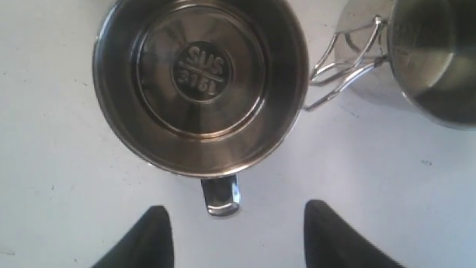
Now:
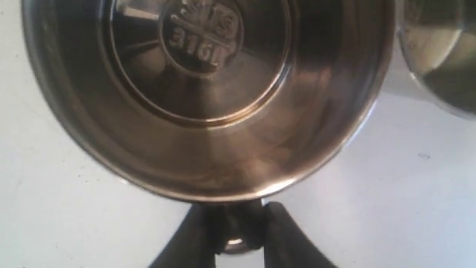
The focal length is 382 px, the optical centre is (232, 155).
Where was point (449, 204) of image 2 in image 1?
[452, 208]
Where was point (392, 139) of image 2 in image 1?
[396, 149]
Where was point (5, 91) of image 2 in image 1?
[66, 109]
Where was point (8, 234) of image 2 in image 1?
[64, 230]
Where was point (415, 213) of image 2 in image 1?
[420, 216]
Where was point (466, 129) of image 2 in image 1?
[464, 140]
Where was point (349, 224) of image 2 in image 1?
[359, 225]
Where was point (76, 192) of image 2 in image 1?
[121, 194]
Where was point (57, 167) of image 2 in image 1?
[106, 172]
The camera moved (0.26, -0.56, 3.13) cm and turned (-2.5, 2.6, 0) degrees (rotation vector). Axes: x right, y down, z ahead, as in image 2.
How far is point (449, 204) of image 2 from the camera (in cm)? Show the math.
Same point in image 1: (452, 208)
Lens distortion: small
With the camera's turn undone = (452, 208) rotated by (2.5, -2.6, 0) degrees = (428, 190)
Disparity in x = 428 - 449 = -21 px
Pixels from centre = 428 - 232 = 196 px
Depth = (focal length × move right - pixels from centre × move ahead) / disparity = (382 × 0.26 - 196 × 3.13) / (-21) = (99.32 - 613.48) / (-21) = -514.16 / (-21) = 24.5 cm
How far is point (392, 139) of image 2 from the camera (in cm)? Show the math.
Same point in image 1: (396, 149)
Lens distortion: small
With the camera's turn undone = (396, 149) rotated by (2.5, -2.6, 0) degrees = (376, 133)
Disparity in x = 376 - 392 = -16 px
Pixels from centre = 376 - 232 = 144 px
Depth = (focal length × move right - pixels from centre × move ahead) / disparity = (382 × 0.26 - 144 × 3.13) / (-16) = (99.32 - 450.72) / (-16) = -351.4 / (-16) = 22.0 cm
